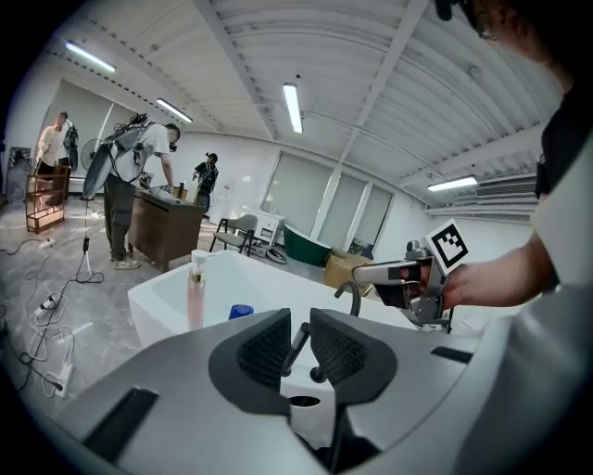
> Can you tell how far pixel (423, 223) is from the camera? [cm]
Its depth is about 345.9 centimetres.
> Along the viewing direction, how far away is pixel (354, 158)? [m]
Roughly 3.285 metres.
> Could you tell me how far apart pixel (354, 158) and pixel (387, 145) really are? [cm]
About 114.0 centimetres apart.
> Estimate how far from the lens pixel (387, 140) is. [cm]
I'd say 189.9 centimetres.
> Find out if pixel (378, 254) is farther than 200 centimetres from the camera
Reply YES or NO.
YES.
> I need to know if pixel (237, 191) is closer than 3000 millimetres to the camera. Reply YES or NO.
NO.
